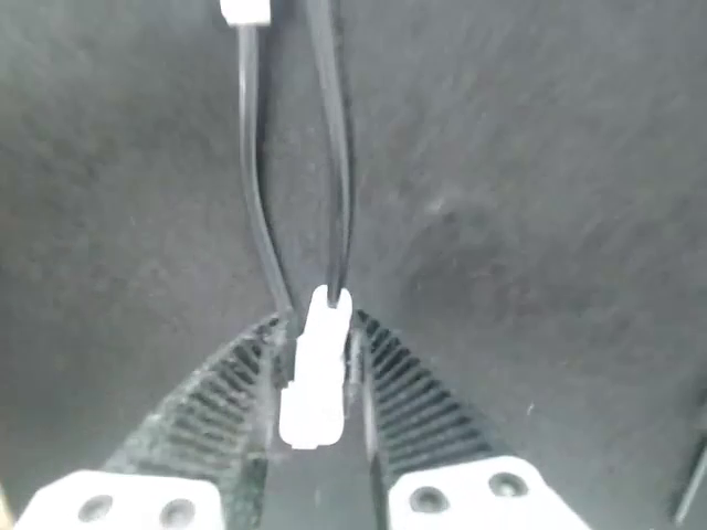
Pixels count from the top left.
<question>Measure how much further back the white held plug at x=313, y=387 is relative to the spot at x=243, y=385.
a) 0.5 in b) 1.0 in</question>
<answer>b</answer>
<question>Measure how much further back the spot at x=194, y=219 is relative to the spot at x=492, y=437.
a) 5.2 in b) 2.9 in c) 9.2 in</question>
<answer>b</answer>
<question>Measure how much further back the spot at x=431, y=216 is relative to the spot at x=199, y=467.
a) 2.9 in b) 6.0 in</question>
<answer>a</answer>
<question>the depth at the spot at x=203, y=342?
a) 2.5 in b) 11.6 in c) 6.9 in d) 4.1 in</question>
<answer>c</answer>
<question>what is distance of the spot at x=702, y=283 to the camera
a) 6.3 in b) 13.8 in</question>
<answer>a</answer>
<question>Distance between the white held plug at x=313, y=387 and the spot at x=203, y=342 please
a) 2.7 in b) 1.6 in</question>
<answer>a</answer>
